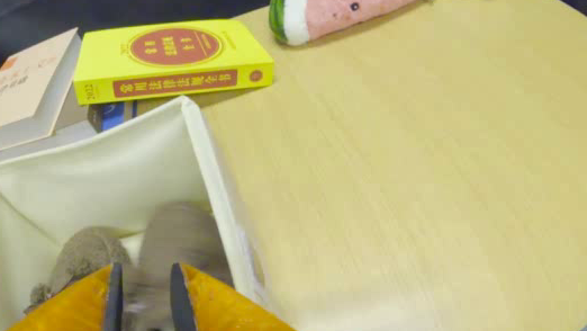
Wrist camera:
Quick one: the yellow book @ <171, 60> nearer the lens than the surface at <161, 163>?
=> no
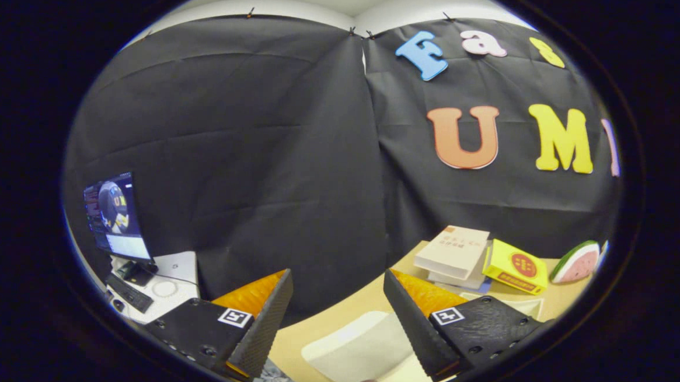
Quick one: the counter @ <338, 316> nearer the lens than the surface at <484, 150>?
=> yes
